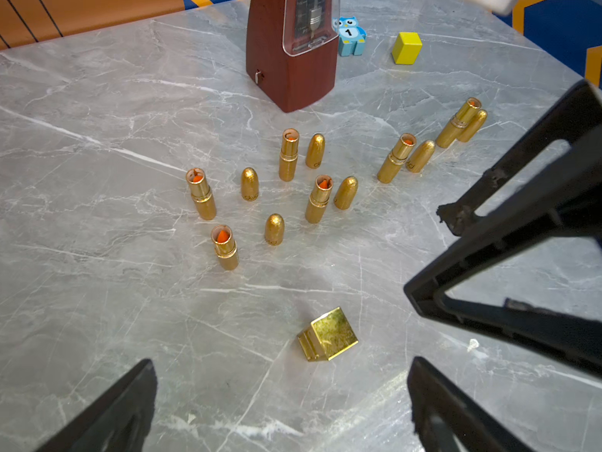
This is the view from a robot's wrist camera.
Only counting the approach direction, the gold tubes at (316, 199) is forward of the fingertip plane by 15.9 cm.
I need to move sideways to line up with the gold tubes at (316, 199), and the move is 3.0 cm right.
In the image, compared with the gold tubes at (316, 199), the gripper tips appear lower.
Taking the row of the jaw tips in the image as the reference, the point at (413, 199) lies above it.
